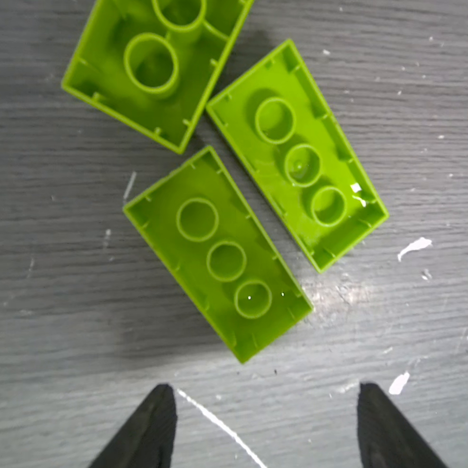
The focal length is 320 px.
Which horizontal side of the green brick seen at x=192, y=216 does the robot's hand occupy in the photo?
right
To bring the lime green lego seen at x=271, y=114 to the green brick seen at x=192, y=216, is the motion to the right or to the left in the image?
left
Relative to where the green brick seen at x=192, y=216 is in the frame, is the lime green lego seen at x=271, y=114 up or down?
up
